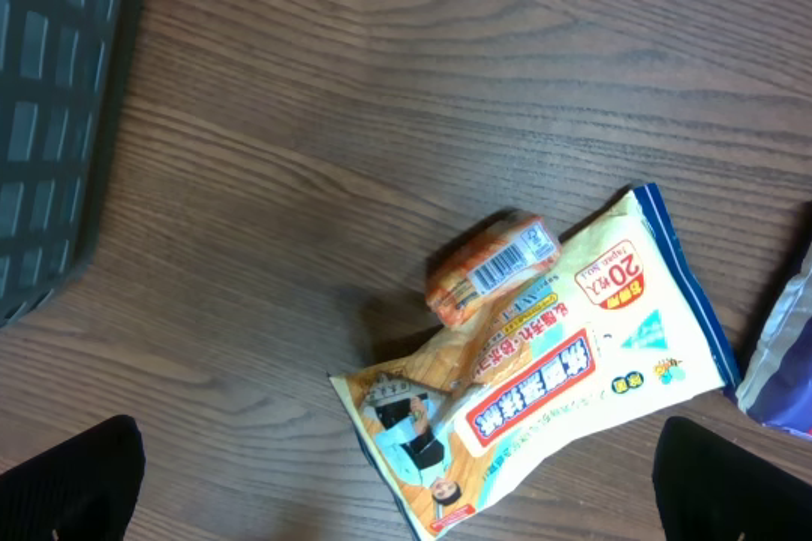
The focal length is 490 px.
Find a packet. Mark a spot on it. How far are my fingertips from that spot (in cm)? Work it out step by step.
Where the fingertips would meet: at (385, 444), depth ≈ 9.5 cm
Packet: at (587, 347), depth ≈ 28.2 cm
Forward = object depth - fingertip depth = 28.2 - 9.5 = 18.7 cm
Right of the fingertips ≈ 11.5 cm
Down from the fingertips ≈ 1.0 cm
Total distance = √(forward² + right² + down²) = √(18.7² + 11.5² + 1.0²) = 22.0 cm
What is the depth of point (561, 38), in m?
0.279
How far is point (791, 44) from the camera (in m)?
0.272
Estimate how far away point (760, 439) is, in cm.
31.5
